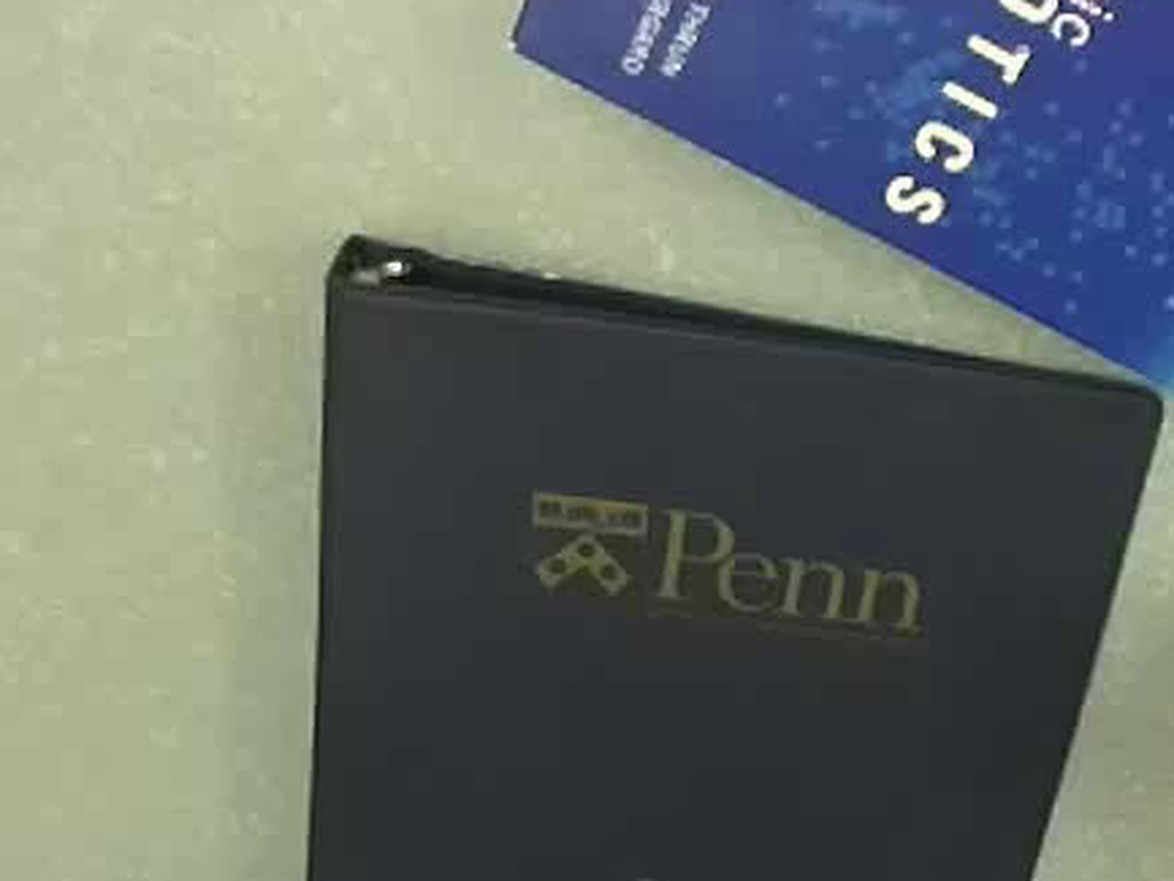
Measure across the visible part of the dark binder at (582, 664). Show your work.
Real size ≈ 25.9 cm
Opposite edges: (320, 615), (1063, 755)
Size in pixels = √((1063 − 320)² + (755 − 615)²) = 756 px
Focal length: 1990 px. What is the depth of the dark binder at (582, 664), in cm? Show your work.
Depth = focal length × real size / size in pixels = 1990 × 25.9 / 756 = 68.2 cm
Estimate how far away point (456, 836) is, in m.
0.715
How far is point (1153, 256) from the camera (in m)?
0.568
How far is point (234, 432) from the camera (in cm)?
66.7
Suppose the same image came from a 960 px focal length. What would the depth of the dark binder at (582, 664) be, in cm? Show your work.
Depth = focal length × real size / size in pixels = 960 × 25.9 / 756 = 32.9 cm
